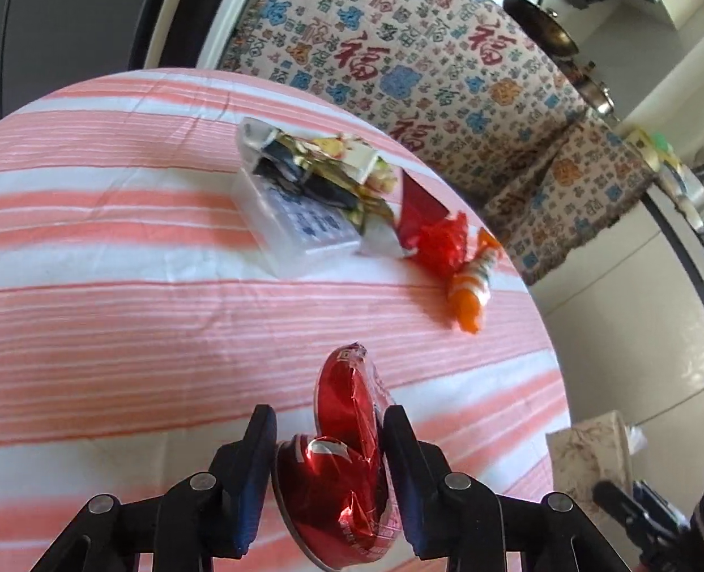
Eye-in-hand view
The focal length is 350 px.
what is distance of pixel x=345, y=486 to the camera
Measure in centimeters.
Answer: 8.9 cm
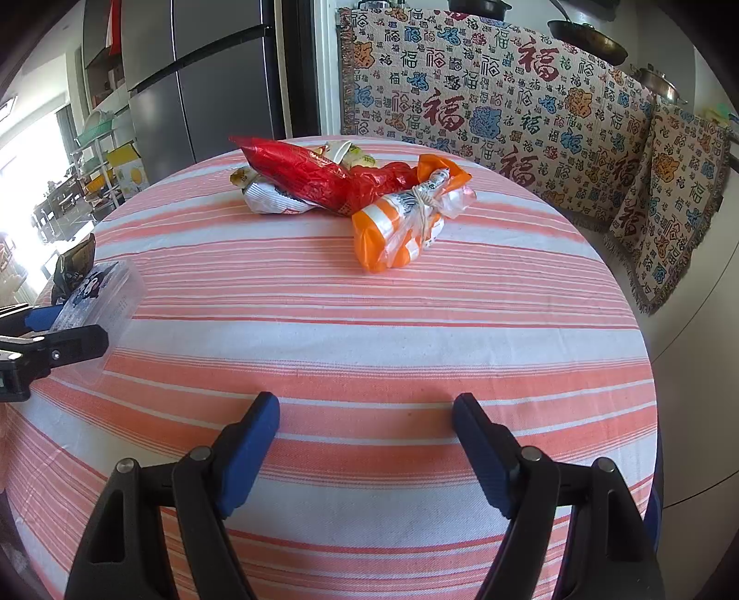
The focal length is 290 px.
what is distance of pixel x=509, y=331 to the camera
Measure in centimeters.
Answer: 14.1 cm
